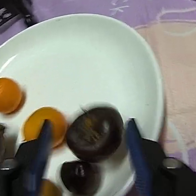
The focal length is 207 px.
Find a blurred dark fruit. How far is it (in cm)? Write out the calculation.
Pixel: (94, 133)
Endpoints: (73, 153), (120, 115)
Size in pixels = √((120 - 73)² + (153 - 115)²) = 60 px
Physical size ≈ 4.4 cm
Depth = focal length × physical size / size in pixels = 207 × 4.4 / 60 = 15.2 cm
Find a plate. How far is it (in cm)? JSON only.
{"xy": [80, 44], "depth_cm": 24.4}
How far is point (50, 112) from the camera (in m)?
0.164
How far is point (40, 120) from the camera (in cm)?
16.0
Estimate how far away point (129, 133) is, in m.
0.104
